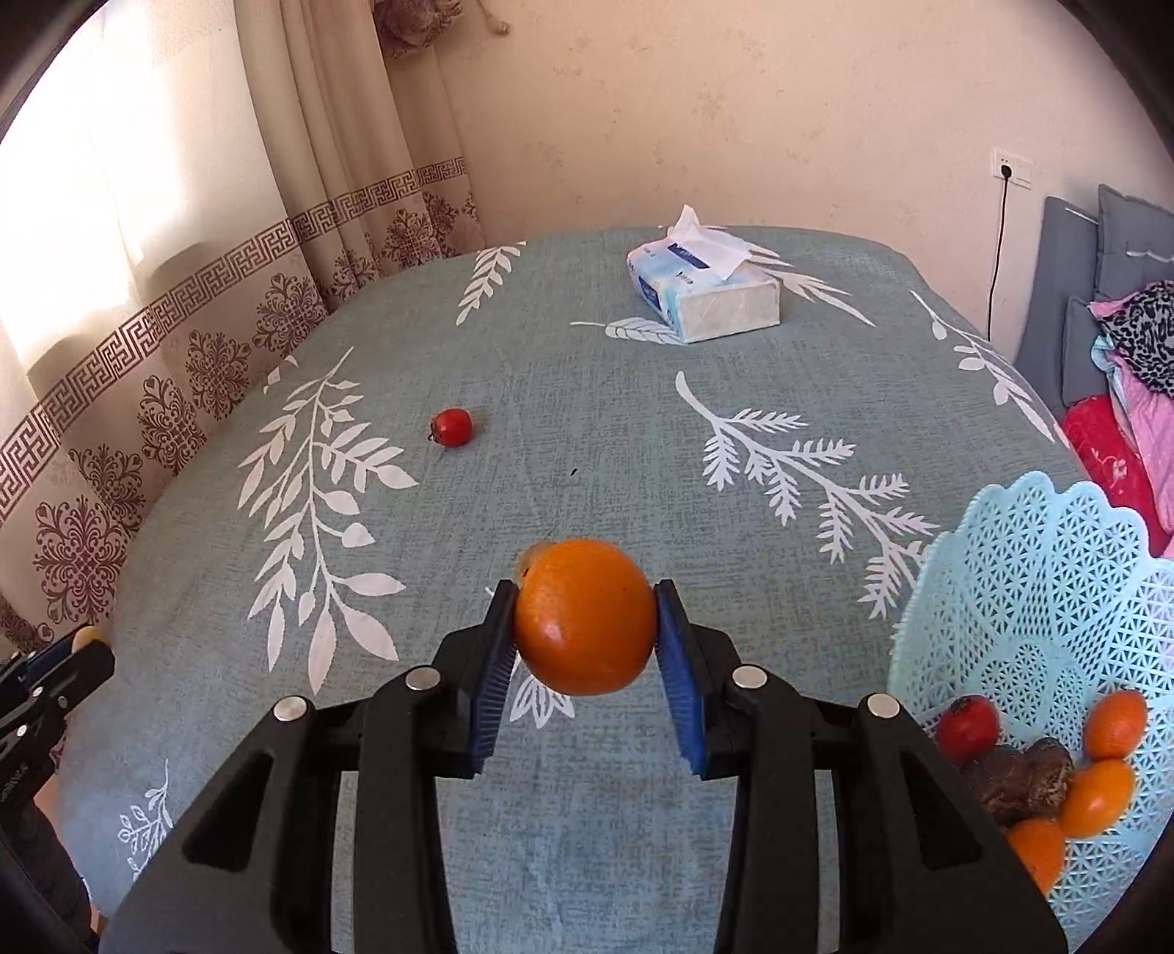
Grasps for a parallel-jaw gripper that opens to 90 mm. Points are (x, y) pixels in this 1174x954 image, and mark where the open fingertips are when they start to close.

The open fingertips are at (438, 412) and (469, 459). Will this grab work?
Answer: Yes

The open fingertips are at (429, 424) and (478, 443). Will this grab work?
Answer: Yes

